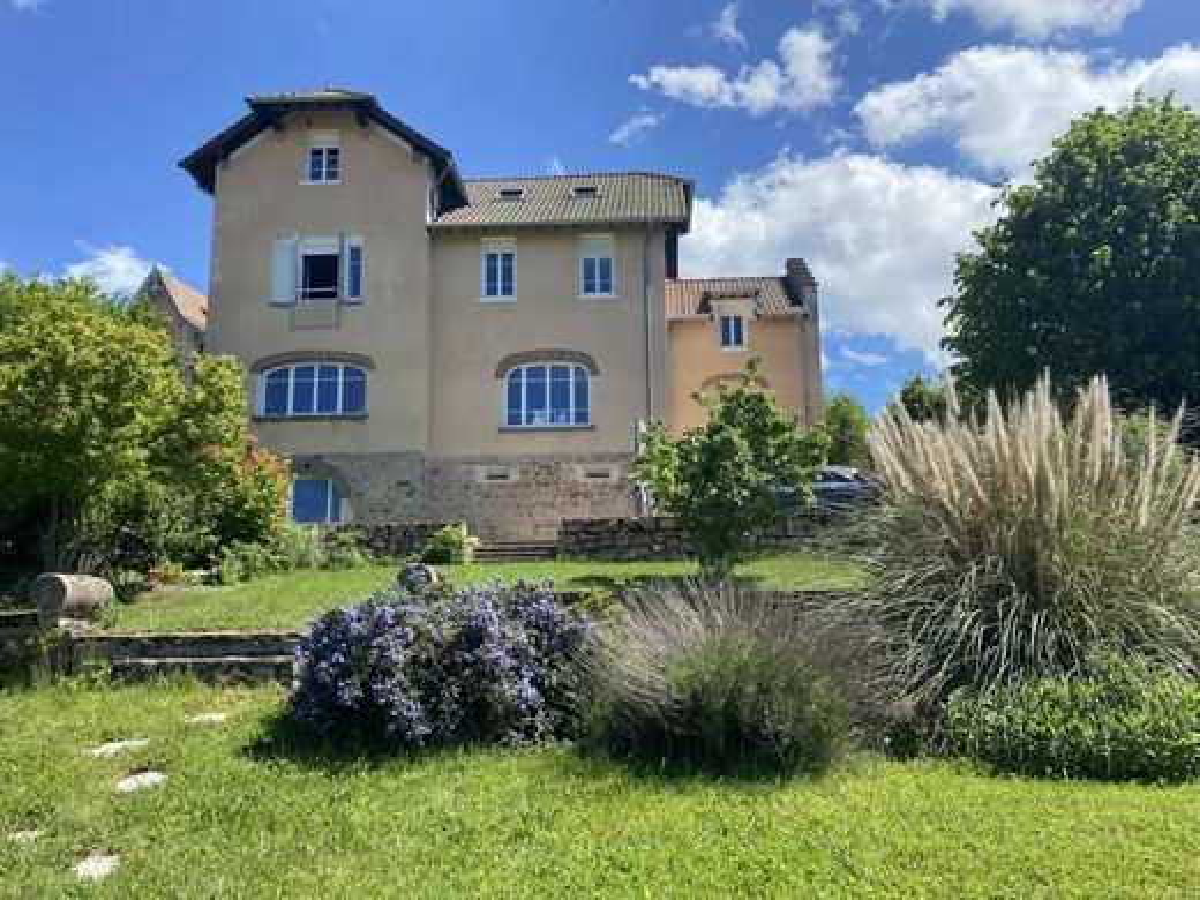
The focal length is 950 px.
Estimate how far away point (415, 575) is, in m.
7.07
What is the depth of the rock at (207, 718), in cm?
652.3
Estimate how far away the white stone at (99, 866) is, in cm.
421.5
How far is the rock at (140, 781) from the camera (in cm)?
533.6
